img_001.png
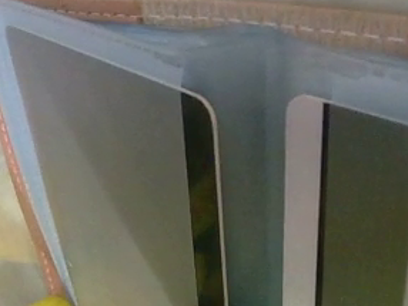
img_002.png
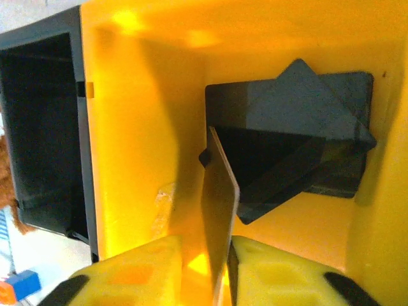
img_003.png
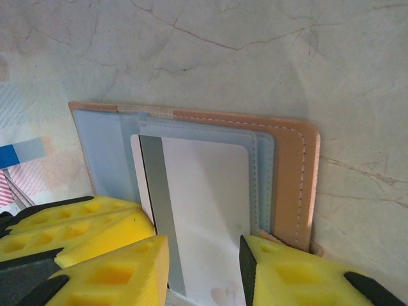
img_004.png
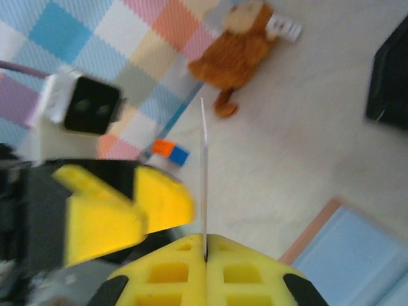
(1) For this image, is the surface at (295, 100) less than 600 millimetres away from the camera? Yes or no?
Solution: yes
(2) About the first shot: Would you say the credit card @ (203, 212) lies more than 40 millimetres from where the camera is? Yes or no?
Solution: yes
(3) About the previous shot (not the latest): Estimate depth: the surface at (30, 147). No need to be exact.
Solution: Roughly 308 millimetres.
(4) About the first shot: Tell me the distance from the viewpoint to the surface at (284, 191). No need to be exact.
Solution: I'd estimate 78 millimetres.
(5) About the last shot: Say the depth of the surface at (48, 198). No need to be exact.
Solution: Somewhere near 125 millimetres.
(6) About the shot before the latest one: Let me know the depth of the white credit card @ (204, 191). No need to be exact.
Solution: Its depth is about 98 millimetres.
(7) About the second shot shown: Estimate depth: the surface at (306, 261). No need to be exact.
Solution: Close to 69 millimetres.
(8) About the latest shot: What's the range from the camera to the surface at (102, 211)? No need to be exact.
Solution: Maybe 122 millimetres.
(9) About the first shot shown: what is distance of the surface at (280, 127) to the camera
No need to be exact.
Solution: The depth is 74 millimetres.
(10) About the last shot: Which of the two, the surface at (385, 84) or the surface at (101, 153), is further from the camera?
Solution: My answer is the surface at (101, 153).
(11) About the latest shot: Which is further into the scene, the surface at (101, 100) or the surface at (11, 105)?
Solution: The surface at (11, 105) is the more distant one.
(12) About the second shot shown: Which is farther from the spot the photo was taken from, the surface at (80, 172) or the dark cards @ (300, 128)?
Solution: Looks like the surface at (80, 172).
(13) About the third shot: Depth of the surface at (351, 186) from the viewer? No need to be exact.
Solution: 70 millimetres, roughly.
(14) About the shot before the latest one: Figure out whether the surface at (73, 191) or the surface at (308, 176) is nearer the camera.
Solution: That's the surface at (308, 176).
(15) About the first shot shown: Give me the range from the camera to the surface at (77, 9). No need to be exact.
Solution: Roughly 107 millimetres.
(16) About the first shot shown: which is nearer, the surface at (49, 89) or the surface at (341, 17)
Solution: Closer: the surface at (341, 17)
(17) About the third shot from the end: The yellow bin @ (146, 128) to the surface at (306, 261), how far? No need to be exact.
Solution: Somewhere around 92 millimetres.
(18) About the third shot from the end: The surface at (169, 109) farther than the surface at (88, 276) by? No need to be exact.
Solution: Close to 75 millimetres.
